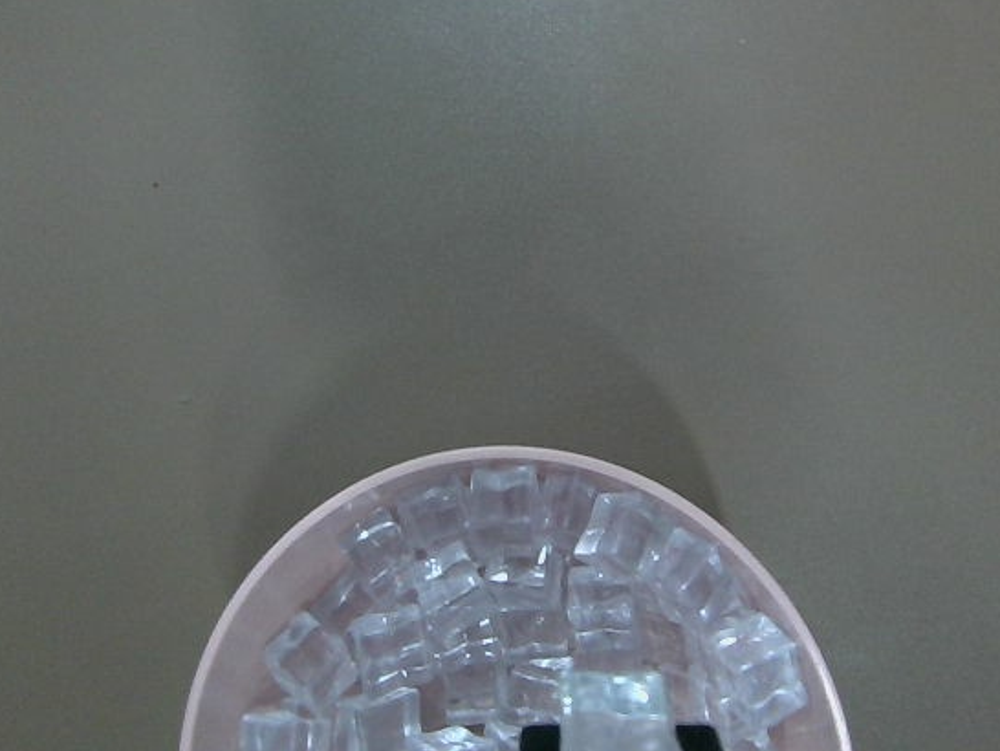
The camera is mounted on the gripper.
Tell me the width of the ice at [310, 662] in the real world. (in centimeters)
3.0 centimeters
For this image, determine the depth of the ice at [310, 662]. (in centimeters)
29.1 centimeters
